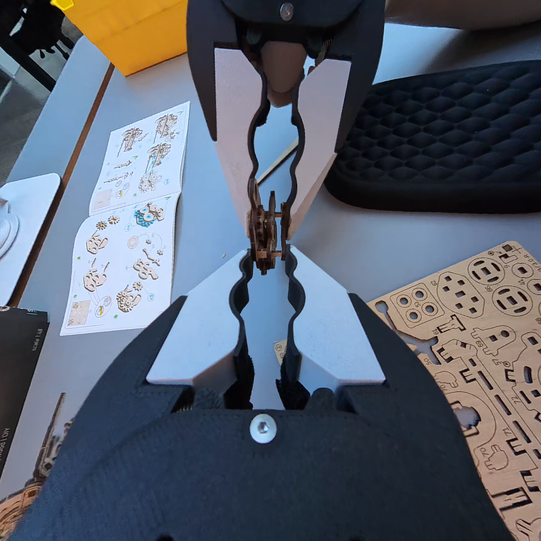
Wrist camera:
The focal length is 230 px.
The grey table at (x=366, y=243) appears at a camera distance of 18.2 centimeters.
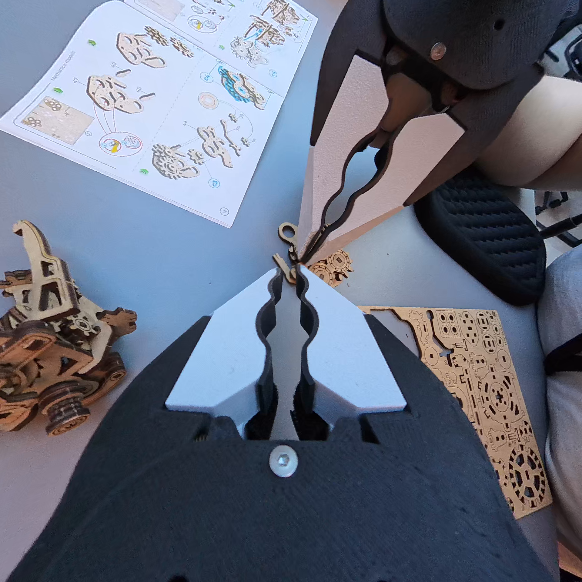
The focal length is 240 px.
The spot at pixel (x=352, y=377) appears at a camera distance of 7.1 centimeters.
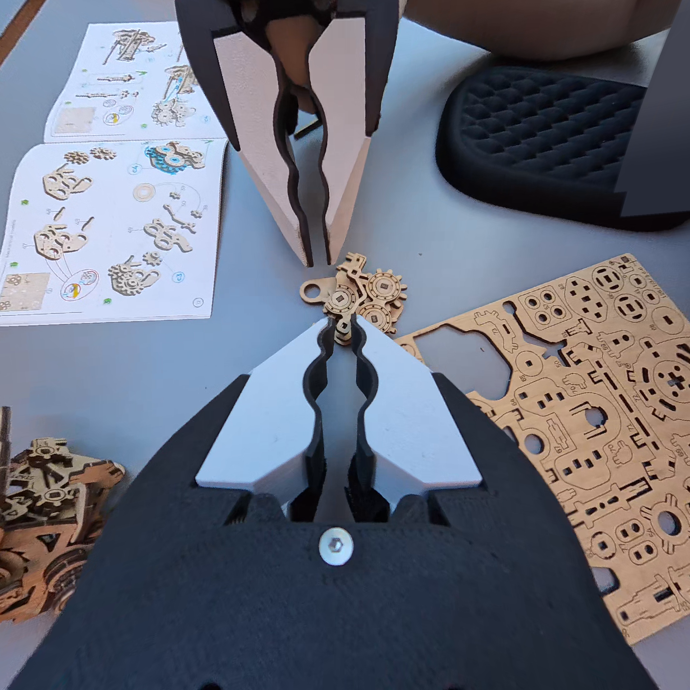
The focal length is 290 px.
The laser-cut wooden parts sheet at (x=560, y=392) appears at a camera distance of 16.2 centimeters.
